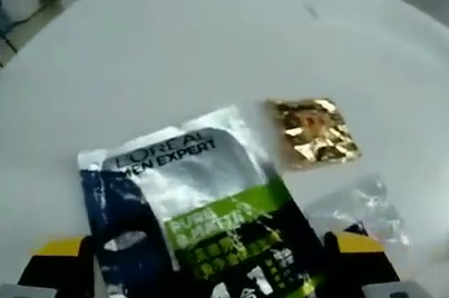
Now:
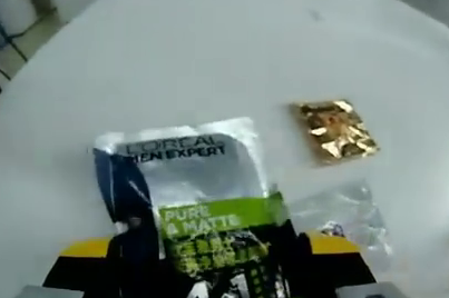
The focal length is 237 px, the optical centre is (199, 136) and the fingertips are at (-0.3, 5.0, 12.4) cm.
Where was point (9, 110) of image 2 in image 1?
out of view
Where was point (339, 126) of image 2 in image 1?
[318, 127]
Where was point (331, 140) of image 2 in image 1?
[306, 142]
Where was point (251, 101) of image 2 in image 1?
[240, 96]
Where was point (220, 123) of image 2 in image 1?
[204, 118]
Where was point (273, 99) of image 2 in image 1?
[258, 95]
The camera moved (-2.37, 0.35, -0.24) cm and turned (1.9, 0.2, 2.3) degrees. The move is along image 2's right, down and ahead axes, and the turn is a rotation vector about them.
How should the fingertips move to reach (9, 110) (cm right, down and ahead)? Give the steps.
In image 1: out of view, so can't triangulate
Depth by eye ≈ 20.4 cm
Right of the camera ≈ -21.8 cm
Down from the camera ≈ -3.0 cm
Offset = (right, down, depth) − fingertips = (-21.8, -3.0, 20.4) − (-0.3, 5.0, 12.4) = (-21.5, -8.0, 8.0) cm
Between the fingers? no
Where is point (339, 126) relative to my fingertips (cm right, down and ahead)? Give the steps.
In image 1: (318, 127)
Lens distortion: too large to triangulate
Depth by eye ≈ 17.2 cm
Right of the camera ≈ 11.5 cm
Down from the camera ≈ -0.9 cm
Offset = (right, down, depth) − fingertips = (11.5, -0.9, 17.2) − (-0.3, 5.0, 12.4) = (11.8, -5.9, 4.8) cm
Between the fingers? no
